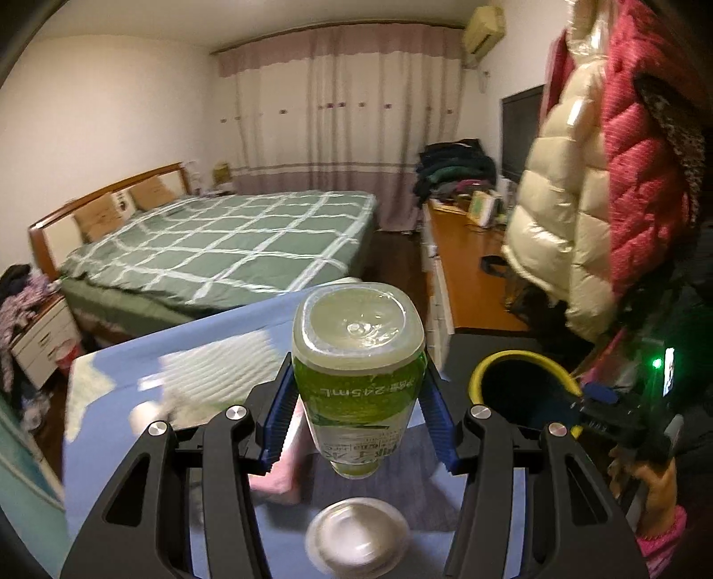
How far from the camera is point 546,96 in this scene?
0.575m

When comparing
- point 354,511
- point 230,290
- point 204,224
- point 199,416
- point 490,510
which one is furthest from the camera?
point 204,224

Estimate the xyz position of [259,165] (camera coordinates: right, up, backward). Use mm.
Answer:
(-1139, 1550, -2917)

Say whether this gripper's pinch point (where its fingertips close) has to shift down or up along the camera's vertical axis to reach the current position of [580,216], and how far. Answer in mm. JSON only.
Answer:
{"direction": "up", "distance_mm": 169}

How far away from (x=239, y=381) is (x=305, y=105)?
312.7 centimetres

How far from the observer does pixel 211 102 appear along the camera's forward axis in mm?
2493

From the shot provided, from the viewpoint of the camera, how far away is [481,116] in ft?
7.359

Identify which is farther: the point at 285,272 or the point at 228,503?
the point at 285,272

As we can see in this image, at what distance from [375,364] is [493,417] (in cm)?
4.1

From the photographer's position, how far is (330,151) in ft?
8.955

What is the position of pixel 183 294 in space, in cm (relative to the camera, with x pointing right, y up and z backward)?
(-64.9, 0.0, -90.1)

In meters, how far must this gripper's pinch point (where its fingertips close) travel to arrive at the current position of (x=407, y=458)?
0.219

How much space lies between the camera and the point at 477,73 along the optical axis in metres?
1.995

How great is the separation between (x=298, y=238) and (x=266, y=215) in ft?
1.924

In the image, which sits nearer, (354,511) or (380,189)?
(354,511)

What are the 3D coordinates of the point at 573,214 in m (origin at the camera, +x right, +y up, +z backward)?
(0.390, 0.143, -0.357)

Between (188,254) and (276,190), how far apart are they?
6.776 ft

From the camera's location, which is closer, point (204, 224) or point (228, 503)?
point (228, 503)

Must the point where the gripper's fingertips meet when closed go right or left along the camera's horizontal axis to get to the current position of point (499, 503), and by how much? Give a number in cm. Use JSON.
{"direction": "right", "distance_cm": 3.2}

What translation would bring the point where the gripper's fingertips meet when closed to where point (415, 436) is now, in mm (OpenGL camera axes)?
(76, -138, -166)

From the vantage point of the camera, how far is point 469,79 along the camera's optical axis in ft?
6.743

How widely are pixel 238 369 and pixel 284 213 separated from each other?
1.590 m

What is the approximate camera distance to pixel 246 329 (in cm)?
45.6

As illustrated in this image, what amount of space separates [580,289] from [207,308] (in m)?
1.023

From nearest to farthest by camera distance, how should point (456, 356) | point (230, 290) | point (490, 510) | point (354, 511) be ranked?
point (490, 510) → point (354, 511) → point (456, 356) → point (230, 290)

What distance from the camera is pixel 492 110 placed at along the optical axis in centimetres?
200.7

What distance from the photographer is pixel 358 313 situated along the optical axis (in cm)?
9.9
